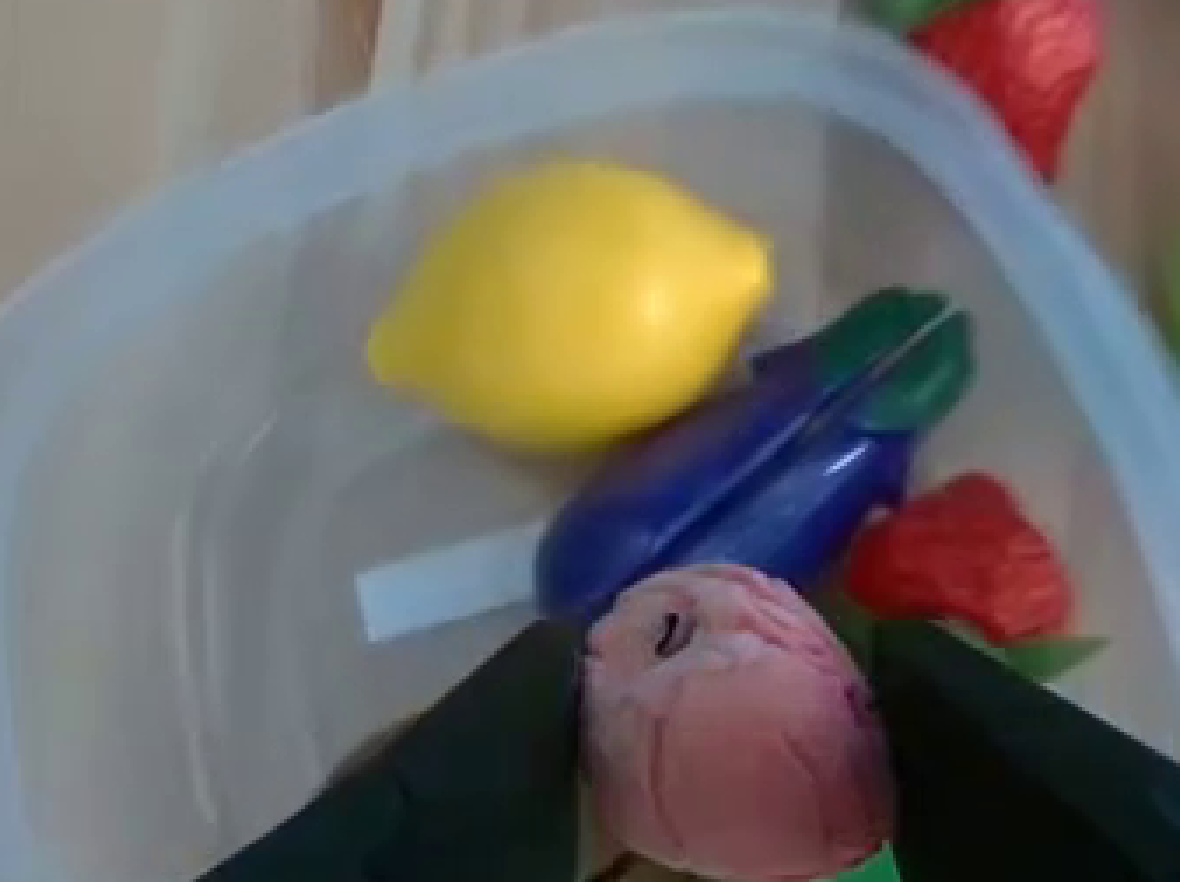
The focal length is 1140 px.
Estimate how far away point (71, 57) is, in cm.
22.4
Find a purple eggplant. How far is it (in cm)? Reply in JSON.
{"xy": [737, 467], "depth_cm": 15.3}
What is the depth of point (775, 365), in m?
0.163
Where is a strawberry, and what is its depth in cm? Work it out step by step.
Location: (957, 565)
Edge pixels: (862, 529), (1074, 577)
Apparent size = sqrt((1074 - 862)^2 + (577 - 529)^2) = 217 px
Real size: about 2.8 cm
Depth = focal length * real size / apparent size = 1140 * 2.8 / 217 = 14.7 cm
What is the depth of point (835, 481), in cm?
15.5
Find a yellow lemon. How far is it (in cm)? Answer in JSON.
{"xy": [561, 306], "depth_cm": 15.7}
